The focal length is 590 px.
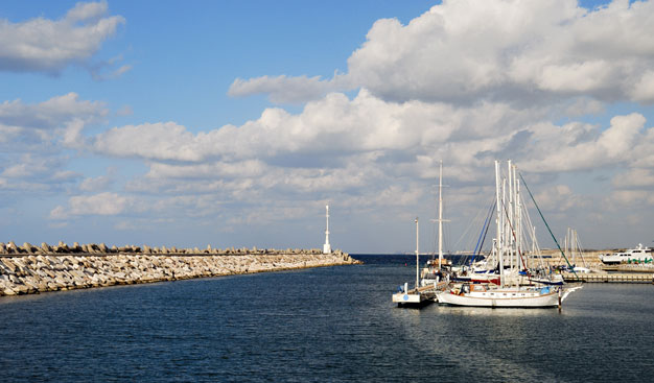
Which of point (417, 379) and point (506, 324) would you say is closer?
point (417, 379)

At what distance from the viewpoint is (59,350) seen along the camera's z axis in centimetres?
3953

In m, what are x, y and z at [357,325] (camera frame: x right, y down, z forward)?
(2.75, 11.94, 52.81)

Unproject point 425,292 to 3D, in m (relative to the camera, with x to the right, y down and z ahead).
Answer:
(11.56, 11.87, 69.31)

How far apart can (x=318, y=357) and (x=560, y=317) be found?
30253 millimetres

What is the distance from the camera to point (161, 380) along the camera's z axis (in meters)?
32.6

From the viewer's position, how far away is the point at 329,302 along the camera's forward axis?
240ft

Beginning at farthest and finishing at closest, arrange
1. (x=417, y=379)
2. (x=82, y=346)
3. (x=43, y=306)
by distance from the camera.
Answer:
1. (x=43, y=306)
2. (x=82, y=346)
3. (x=417, y=379)

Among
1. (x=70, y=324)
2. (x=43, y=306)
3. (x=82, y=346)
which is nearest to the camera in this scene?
(x=82, y=346)

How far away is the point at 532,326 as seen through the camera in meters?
52.3

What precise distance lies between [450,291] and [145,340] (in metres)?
35.5

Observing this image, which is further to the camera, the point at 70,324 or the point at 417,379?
the point at 70,324

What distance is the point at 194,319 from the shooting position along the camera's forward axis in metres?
55.2

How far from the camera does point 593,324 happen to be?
5381cm

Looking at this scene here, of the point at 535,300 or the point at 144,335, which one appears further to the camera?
the point at 535,300

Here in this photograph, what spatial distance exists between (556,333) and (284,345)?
2256cm

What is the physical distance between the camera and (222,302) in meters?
70.7

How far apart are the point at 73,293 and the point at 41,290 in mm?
3741

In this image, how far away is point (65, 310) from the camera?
56.9m

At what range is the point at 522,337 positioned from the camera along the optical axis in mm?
46438

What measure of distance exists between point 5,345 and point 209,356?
1400 cm

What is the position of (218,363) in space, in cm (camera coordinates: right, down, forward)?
(-672, 1072, 3678)

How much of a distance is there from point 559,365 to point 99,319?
1488 inches
